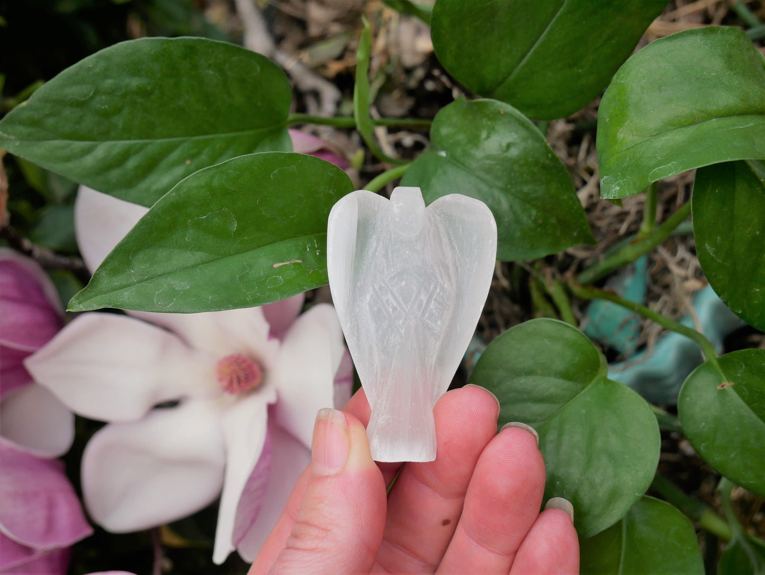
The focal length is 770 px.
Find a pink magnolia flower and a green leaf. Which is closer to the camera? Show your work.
Pink magnolia flower: pixel (209, 398), depth ~ 24.6 cm
Green leaf: pixel (225, 239), depth ~ 18.0 cm
Comparison: 18.0 < 24.6
Closer to the camera: green leaf
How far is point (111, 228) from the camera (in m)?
0.231
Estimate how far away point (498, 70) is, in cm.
20.3
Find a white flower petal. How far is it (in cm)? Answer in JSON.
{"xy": [120, 368], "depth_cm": 23.4}
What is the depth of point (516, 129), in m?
0.188
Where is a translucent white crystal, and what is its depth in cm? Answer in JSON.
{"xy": [407, 302], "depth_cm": 18.9}
